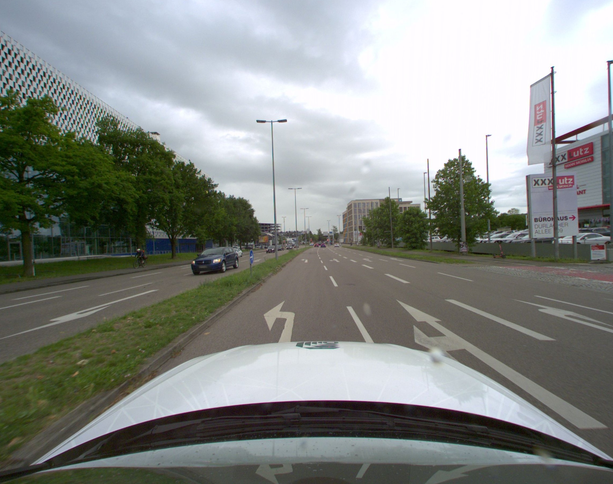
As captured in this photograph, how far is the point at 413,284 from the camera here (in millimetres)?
9532

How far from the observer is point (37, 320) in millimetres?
5924

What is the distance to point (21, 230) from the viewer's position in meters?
18.4

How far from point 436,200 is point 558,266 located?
14.5m

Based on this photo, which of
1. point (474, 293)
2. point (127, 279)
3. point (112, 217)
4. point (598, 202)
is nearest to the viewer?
point (474, 293)

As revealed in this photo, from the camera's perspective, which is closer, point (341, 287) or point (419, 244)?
point (341, 287)

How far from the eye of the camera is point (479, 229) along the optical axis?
92.7ft

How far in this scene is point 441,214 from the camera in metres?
26.6

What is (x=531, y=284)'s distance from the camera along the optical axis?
30.2ft

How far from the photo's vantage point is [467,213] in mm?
28026

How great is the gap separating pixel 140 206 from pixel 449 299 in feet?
96.6

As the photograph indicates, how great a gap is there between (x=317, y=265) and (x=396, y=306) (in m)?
12.6

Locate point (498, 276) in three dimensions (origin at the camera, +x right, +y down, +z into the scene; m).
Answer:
(8.80, 1.54, 11.58)

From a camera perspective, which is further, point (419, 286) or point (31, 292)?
point (31, 292)

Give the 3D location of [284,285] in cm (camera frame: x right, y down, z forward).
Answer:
(-78, 157, 953)

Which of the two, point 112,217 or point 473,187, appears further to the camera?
point 112,217

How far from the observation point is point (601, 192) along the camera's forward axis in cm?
6361

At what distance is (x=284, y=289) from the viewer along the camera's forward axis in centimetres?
867

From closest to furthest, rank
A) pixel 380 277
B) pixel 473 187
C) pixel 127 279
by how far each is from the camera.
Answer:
pixel 380 277
pixel 127 279
pixel 473 187

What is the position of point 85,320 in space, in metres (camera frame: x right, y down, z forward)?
(-4.61, 1.63, 5.56)

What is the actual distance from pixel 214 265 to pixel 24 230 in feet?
45.0

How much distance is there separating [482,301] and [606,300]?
11.4 ft

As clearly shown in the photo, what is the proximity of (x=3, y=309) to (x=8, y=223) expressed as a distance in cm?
1427
